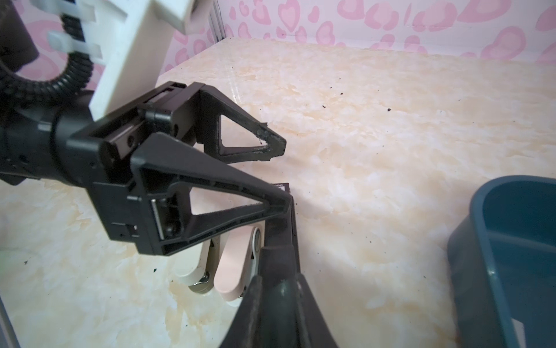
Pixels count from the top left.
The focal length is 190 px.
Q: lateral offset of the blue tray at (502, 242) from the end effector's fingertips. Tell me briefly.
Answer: Best guess: 210 mm to the right.
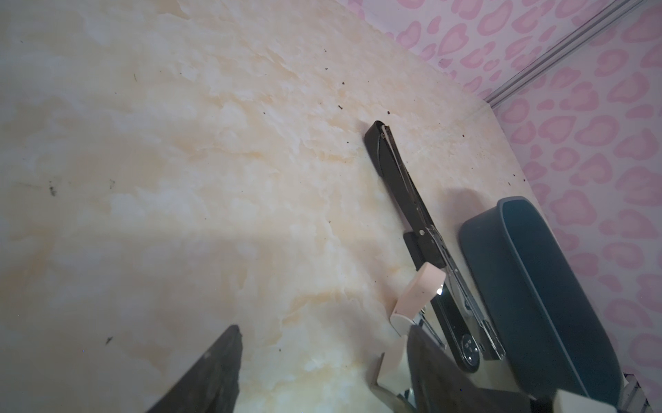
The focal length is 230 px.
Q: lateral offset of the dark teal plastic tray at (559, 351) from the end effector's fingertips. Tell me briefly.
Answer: Best guess: 254 mm to the right.
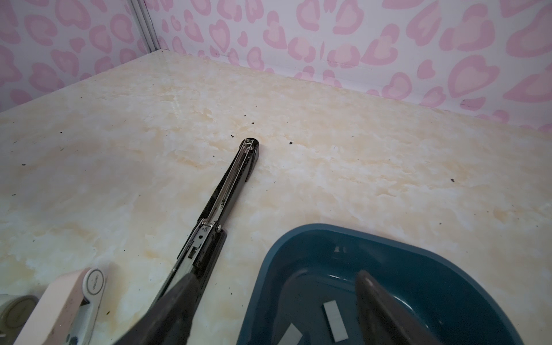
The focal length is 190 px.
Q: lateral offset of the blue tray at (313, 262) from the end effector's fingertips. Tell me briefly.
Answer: Best guess: 40 mm to the right.
